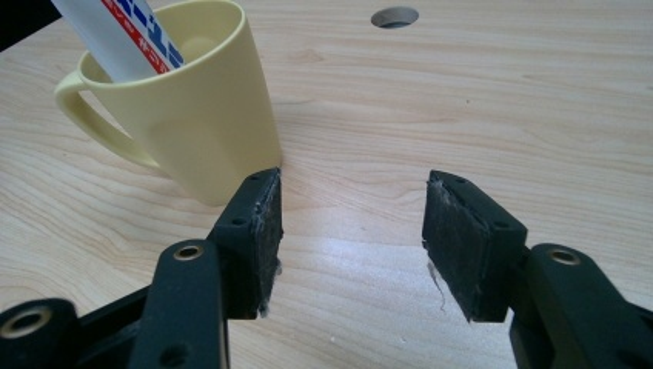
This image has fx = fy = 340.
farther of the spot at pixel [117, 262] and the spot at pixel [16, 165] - The spot at pixel [16, 165]
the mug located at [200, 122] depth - 16.7 cm
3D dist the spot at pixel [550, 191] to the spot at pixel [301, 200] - 14.6 cm
